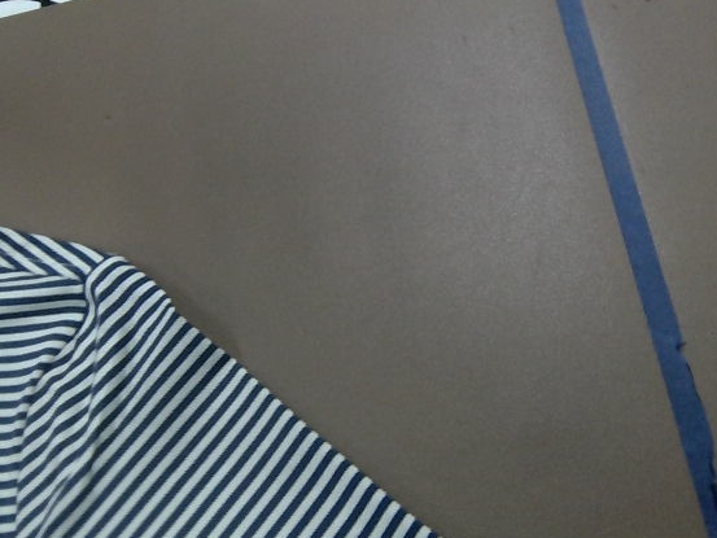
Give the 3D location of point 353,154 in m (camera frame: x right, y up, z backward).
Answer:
(-0.002, 0.048, -0.254)

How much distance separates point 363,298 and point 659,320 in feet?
0.350

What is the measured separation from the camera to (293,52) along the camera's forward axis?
278mm

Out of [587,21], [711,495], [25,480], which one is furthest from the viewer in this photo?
[587,21]

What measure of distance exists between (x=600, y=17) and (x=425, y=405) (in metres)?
0.181

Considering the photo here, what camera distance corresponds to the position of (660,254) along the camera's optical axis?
21.6 centimetres

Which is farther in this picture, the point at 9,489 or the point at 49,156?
the point at 49,156

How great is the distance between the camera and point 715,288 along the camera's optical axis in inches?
8.20

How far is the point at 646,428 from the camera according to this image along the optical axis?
19.7cm

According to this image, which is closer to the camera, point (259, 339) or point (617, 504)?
point (617, 504)

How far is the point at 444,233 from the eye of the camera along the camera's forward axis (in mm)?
234

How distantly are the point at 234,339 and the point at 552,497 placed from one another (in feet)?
0.423

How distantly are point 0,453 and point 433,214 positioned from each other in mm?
191

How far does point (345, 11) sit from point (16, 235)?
0.179 m

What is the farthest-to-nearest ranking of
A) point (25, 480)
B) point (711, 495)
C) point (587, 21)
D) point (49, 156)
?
point (49, 156) → point (587, 21) → point (25, 480) → point (711, 495)

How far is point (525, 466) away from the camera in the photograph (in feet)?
0.657

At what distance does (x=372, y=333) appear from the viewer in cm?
22.6

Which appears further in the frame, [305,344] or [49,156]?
[49,156]

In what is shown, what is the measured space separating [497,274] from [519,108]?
74mm

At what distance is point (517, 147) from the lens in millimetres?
241

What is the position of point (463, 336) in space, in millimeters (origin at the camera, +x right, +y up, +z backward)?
(39, -25, -219)

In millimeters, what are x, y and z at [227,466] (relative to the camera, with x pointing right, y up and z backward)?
(-47, -71, -217)

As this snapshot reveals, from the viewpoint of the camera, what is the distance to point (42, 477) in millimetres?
222
